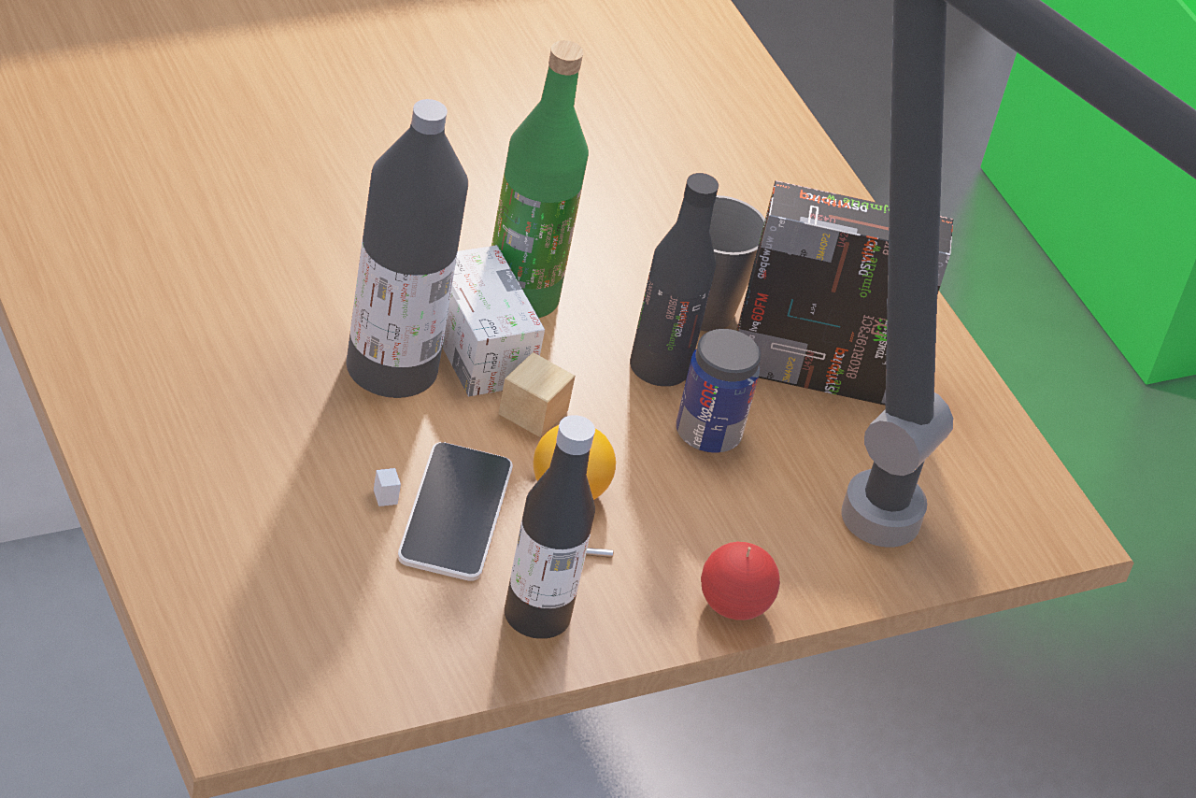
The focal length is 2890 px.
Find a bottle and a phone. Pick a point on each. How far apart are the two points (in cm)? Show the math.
Bottle: at (553, 537), depth ≈ 244.6 cm
Phone: at (455, 511), depth ≈ 261.8 cm
Difference in the image plane ≈ 9.3 cm
Depth difference = 261.8 - 244.6 = 17.2 cm
Distance = √(difference in the image plane² + depth difference²) = √(9.3² + 17.2²) = 19.6 cm
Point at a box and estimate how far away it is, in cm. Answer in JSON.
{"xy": [824, 292], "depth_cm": 273.8}
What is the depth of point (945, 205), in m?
4.54
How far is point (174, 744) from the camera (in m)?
2.40
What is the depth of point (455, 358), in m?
2.75
